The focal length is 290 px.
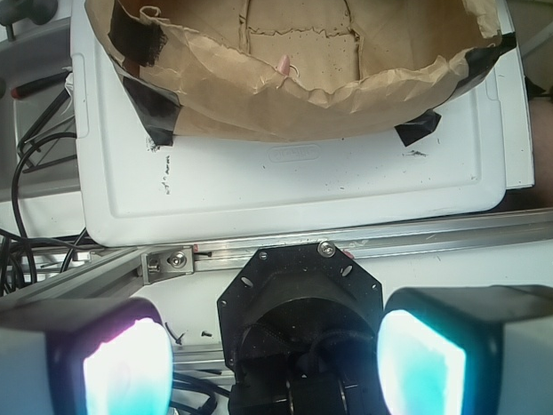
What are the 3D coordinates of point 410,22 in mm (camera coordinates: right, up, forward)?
(127, 175, 270)

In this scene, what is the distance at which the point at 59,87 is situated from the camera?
0.324m

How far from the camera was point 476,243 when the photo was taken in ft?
0.941

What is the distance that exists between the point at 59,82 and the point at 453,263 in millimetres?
483

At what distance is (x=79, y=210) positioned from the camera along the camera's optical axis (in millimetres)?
297

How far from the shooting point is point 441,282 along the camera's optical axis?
0.942 feet

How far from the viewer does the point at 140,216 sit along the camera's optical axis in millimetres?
277

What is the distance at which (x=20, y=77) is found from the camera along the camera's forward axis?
31.9cm

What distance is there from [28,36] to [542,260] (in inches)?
24.58

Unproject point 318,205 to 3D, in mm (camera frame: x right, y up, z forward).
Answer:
(40, 2, 281)

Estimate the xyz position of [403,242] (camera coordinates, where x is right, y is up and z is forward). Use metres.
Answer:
(0.123, -0.034, 0.285)

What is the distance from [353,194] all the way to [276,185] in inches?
2.93

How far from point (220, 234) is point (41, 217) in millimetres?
207

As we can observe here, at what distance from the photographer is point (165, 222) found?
27.8cm

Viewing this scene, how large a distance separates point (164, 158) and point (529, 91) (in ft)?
1.275

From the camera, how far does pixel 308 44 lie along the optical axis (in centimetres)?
28.0

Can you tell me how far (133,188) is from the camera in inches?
10.92

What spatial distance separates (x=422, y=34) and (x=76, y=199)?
0.383 m
